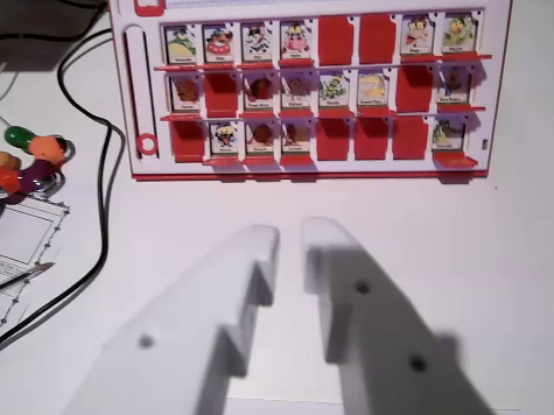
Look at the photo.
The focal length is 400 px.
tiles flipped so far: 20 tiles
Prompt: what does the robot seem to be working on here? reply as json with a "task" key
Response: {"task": "playing a guessing game by flipping character tiles"}

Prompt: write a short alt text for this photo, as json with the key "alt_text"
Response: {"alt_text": "blurry gripper fingers over a white surface, facing a red and white board of small picture cards"}

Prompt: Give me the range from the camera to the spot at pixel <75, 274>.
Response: 33 cm

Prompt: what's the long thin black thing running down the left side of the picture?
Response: a black cable

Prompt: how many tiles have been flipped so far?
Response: 20 tiles

